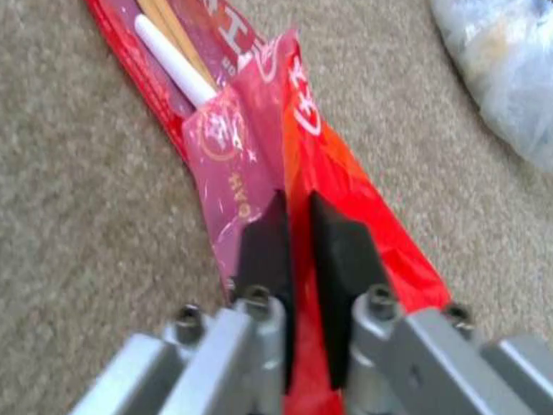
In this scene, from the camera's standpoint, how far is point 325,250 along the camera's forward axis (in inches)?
4.21

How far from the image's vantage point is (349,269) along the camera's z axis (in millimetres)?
98

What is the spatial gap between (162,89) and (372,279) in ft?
0.358

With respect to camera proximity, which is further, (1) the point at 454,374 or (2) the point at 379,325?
(2) the point at 379,325

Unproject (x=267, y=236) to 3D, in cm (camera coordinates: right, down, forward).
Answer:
(-0.3, 0.7, 11.1)

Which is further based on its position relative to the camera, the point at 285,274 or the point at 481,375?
the point at 285,274

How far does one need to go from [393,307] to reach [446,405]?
0.024 meters

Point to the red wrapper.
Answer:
[325, 175]

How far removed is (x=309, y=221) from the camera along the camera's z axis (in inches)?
5.05

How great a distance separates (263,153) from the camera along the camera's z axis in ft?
0.465

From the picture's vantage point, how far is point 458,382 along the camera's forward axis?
0.201 ft

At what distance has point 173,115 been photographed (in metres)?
0.151

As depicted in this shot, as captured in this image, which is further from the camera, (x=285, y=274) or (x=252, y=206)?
(x=252, y=206)

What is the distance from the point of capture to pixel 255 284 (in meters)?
0.093

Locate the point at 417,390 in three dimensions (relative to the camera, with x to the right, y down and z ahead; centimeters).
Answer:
(2.9, 2.9, 7.2)

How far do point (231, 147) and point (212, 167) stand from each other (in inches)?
0.40

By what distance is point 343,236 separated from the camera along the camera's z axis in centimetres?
10.9
